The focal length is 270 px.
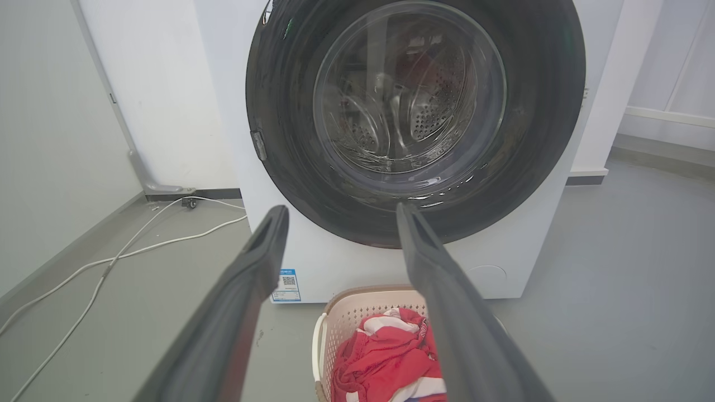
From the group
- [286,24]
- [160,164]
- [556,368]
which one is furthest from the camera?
[160,164]

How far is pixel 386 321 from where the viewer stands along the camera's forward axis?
53.4cm

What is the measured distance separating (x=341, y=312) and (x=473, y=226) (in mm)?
302

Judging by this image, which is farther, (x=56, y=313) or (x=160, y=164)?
(x=160, y=164)

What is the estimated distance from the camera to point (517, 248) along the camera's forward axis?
573 mm

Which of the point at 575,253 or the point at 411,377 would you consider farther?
the point at 575,253

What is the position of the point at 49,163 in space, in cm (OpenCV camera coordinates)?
(-92.0, -8.6, 78.0)

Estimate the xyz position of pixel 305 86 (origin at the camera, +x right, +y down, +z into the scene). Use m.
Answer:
(-0.076, -0.163, 0.421)

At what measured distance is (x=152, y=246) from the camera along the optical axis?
94.2 centimetres

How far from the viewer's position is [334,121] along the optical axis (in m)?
0.480

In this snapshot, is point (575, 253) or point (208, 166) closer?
point (575, 253)

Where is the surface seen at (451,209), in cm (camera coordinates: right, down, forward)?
(16.9, 3.0, 48.5)

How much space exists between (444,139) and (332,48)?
253mm

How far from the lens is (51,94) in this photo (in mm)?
781

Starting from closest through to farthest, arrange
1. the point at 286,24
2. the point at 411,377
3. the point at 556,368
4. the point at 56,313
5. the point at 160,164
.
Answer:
1. the point at 286,24
2. the point at 411,377
3. the point at 556,368
4. the point at 56,313
5. the point at 160,164

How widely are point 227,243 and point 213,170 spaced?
1.203ft

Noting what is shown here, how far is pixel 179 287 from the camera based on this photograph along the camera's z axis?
0.777 m

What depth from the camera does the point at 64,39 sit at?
0.811m

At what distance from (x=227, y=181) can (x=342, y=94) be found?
0.890 meters

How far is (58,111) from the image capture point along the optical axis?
2.647ft

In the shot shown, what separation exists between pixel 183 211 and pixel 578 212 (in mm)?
1549

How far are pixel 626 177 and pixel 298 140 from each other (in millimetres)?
1519

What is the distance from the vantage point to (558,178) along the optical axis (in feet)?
1.608
